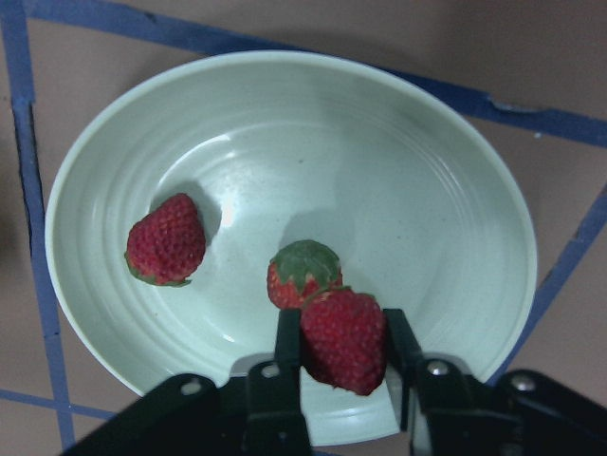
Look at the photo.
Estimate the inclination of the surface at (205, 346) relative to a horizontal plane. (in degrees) 12 degrees
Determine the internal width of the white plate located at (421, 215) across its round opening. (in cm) 18.1 centimeters
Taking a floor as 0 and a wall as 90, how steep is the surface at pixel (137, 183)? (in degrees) 26 degrees
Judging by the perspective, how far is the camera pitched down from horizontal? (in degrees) 57 degrees
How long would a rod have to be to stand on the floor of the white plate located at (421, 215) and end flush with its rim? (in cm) 2.1 centimeters
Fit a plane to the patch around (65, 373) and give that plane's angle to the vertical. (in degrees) 90 degrees
